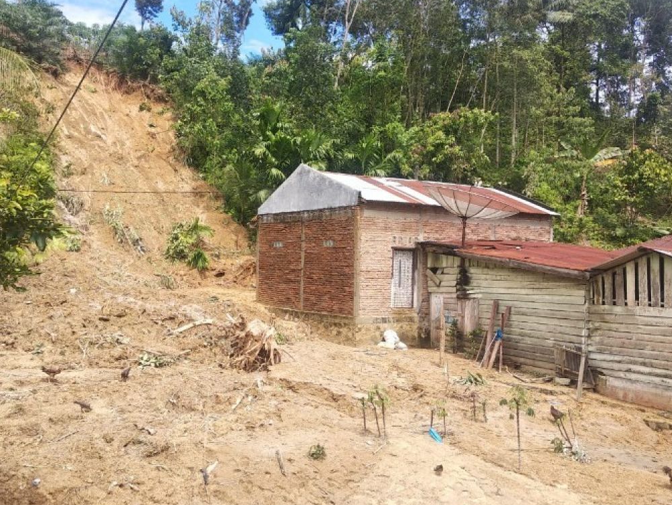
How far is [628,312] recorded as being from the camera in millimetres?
10680

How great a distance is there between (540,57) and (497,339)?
20.1 metres

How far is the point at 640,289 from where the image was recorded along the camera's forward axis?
1049 centimetres

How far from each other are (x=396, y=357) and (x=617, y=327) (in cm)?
482

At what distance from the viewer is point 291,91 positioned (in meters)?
28.6

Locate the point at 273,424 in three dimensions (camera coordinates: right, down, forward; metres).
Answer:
(-0.95, 2.58, 8.51)

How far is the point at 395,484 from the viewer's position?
263 inches

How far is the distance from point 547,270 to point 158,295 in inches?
427

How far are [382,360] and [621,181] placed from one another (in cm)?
1863

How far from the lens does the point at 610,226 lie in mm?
26078

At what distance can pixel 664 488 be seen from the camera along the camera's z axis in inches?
276

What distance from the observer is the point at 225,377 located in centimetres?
1072

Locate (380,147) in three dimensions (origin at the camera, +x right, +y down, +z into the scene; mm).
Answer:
(2016, -4781, 25913)

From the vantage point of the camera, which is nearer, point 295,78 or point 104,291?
point 104,291

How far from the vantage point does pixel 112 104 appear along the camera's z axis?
30.5m

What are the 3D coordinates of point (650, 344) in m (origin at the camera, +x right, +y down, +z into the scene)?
(5.62, 1.65, 10.35)

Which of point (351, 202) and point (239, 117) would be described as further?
point (239, 117)

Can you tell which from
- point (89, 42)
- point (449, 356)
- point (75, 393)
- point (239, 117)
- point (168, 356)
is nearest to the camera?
point (75, 393)

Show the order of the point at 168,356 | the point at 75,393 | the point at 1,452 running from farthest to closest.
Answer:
the point at 168,356, the point at 75,393, the point at 1,452

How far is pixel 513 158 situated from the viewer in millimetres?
29905

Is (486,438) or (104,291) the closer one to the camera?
(486,438)

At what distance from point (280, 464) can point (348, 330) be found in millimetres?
8586

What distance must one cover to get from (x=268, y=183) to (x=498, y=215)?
43.5 feet
